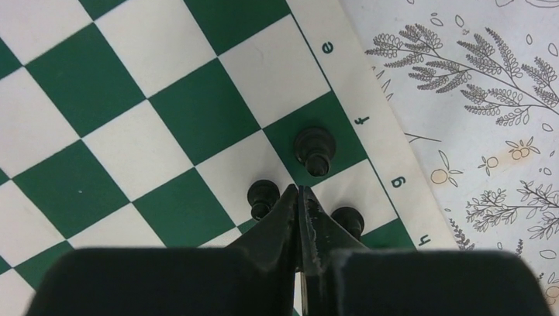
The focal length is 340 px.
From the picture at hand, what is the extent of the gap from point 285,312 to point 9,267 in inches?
7.36

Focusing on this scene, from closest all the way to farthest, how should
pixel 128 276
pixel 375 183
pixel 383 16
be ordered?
pixel 128 276
pixel 383 16
pixel 375 183

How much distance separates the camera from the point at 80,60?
14.7 centimetres

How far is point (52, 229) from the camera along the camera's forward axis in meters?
0.172

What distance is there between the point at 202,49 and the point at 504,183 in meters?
0.161

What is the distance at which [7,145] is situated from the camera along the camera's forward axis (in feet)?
0.522

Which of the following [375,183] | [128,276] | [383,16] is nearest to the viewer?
[128,276]

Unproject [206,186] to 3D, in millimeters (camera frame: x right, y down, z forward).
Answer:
(-35, 14, 165)

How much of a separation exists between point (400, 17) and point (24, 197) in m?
0.194

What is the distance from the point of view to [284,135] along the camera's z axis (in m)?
0.157

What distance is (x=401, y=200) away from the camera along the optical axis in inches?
6.56

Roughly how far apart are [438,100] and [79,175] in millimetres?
173

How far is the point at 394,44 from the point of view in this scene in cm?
14.5

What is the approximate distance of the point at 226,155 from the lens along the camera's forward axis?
160 millimetres

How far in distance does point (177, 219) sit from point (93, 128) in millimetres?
57

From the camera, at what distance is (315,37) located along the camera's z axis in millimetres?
143

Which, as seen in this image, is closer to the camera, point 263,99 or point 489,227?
point 263,99

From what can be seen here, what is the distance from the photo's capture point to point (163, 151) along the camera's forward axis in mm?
159

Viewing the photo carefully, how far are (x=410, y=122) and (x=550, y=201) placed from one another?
0.092m

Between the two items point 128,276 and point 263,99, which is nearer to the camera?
point 128,276

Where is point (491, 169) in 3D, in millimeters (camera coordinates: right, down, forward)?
(108, 6, 162)

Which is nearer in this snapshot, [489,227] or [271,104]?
[271,104]

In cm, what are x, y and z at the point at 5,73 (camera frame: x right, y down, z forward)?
(-11.7, -3.6, 14.9)
